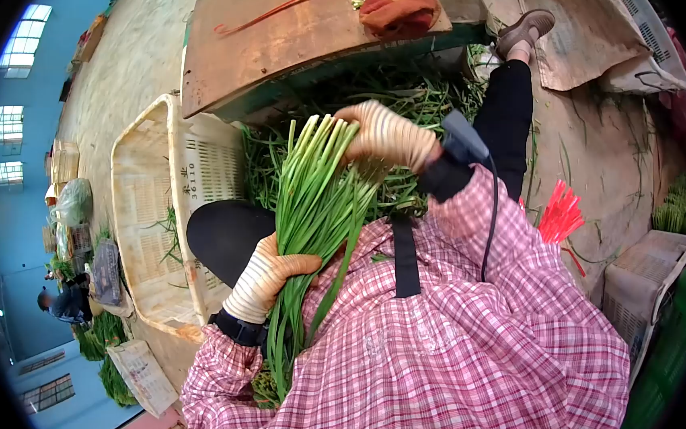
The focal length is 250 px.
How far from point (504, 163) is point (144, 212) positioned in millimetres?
1157

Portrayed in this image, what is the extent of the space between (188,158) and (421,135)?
0.56m

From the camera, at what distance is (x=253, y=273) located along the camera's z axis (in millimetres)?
289

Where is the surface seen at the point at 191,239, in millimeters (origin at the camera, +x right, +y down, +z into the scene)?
(-287, 47, 403)

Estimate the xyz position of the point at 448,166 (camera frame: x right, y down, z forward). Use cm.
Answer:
(12.5, -5.6, 27.1)

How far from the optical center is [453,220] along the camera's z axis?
0.28 meters

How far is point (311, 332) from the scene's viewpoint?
374 millimetres

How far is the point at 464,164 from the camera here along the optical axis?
0.27 m

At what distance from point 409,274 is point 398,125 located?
190mm

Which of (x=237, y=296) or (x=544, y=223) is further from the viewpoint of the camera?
(x=544, y=223)

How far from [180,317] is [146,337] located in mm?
1408

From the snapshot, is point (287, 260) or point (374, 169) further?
point (374, 169)

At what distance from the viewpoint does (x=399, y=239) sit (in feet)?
1.25

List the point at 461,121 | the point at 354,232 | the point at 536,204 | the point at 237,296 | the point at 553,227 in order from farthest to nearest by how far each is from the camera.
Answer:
the point at 536,204 → the point at 553,227 → the point at 354,232 → the point at 237,296 → the point at 461,121

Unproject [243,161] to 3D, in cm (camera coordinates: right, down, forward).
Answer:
(-33.2, -17.7, 76.2)

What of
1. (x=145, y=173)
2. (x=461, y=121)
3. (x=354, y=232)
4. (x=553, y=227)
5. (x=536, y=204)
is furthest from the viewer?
(x=145, y=173)

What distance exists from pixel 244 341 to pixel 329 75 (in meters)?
0.54

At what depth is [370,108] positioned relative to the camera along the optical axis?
0.29 m

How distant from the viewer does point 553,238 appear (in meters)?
0.53

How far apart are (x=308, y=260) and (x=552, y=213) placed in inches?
26.53

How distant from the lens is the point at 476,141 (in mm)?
241

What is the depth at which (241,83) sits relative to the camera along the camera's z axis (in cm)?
35.7
